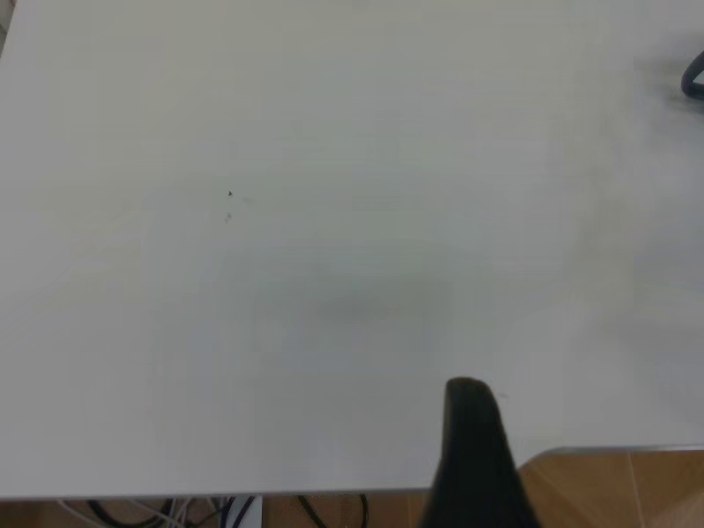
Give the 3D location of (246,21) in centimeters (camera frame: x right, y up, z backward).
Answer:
(-10.5, 23.4, -63.2)

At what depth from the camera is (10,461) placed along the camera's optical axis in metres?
0.47

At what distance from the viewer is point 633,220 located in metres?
0.54

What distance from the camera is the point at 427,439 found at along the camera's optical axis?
0.10m

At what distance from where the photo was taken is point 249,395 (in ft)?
1.60

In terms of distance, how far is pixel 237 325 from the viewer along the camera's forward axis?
1.677ft

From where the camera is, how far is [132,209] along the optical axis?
0.55 m

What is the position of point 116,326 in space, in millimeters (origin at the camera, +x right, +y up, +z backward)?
(-184, -41, -512)

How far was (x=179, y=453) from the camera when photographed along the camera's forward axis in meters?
0.47

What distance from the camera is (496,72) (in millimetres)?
605

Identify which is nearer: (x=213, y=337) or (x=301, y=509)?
(x=213, y=337)

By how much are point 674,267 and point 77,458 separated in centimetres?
46.2

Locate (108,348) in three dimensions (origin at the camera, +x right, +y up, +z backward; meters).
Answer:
(-0.187, -0.057, -0.505)

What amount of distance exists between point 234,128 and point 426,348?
254 millimetres

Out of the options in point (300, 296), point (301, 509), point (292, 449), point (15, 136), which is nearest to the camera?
point (292, 449)

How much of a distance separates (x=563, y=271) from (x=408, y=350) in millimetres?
137

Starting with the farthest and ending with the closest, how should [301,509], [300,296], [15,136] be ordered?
1. [301,509]
2. [15,136]
3. [300,296]

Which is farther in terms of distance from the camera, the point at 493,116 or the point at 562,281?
the point at 493,116

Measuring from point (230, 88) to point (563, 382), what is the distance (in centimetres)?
37.4

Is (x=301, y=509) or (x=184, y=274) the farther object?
(x=301, y=509)

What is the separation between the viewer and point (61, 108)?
0.59 m

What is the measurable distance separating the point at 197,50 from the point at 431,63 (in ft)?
0.70

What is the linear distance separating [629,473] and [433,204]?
97.7 centimetres
